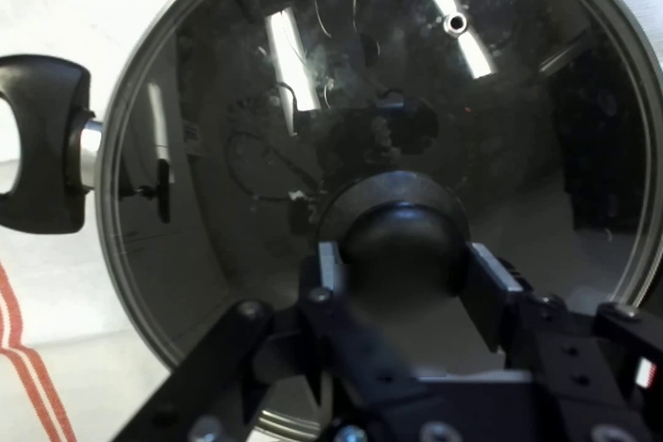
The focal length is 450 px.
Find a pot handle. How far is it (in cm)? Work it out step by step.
Pixel: (44, 147)
Endpoints: (3, 225), (29, 54)
Span in the image = √((29 − 3)² + (225 − 54)²) = 173 px
Real span ≈ 8.2 cm
Depth = focal length × real span / span in the image = 450 × 8.2 / 173 = 21.3 cm
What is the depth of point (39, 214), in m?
0.225
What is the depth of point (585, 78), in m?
0.199
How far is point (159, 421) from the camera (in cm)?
8.5
